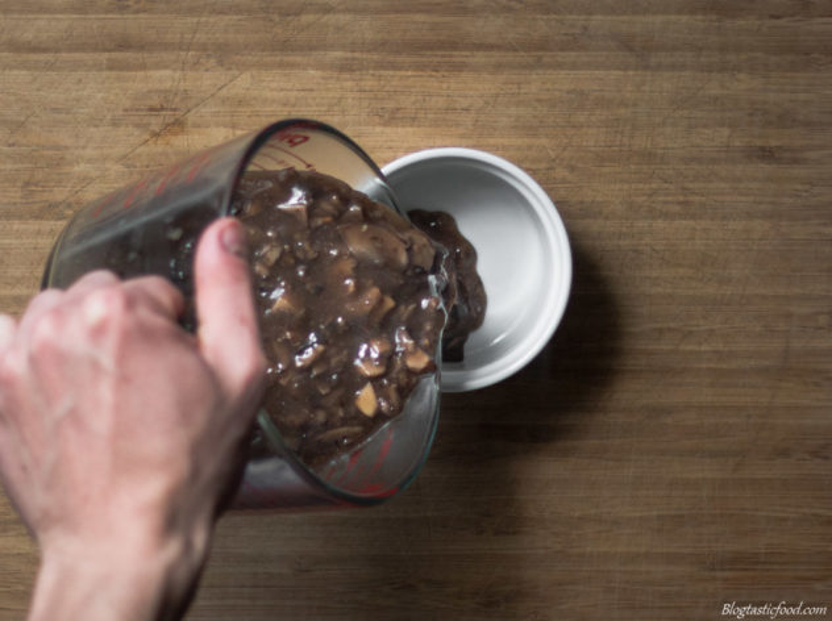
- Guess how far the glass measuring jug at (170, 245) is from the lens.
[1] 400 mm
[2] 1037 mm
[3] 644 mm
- 1
